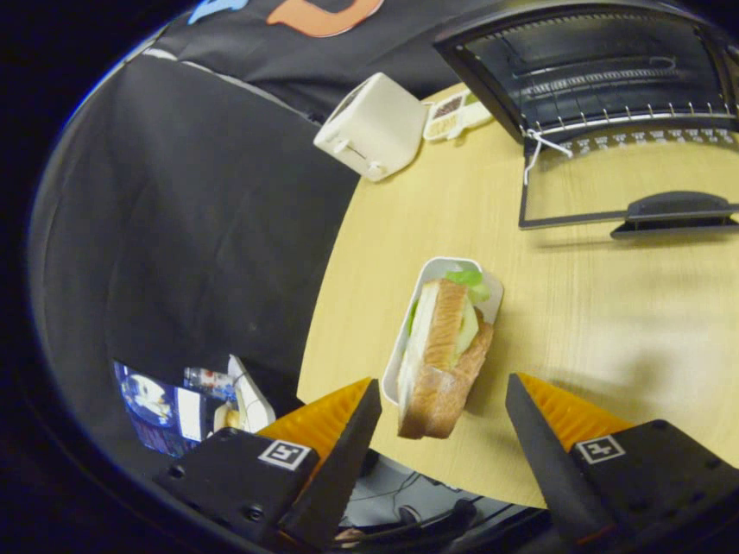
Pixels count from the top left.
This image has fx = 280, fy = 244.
The Euclidean distance from the oven door at pixel [660, 183] to point [439, 400] measures twenty-nine centimetres.
Depth-wise, of point [499, 197] and point [635, 228], the nearer is point [635, 228].
The nearer to the camera, of the oven door at pixel [660, 183] and point [321, 84], is the oven door at pixel [660, 183].
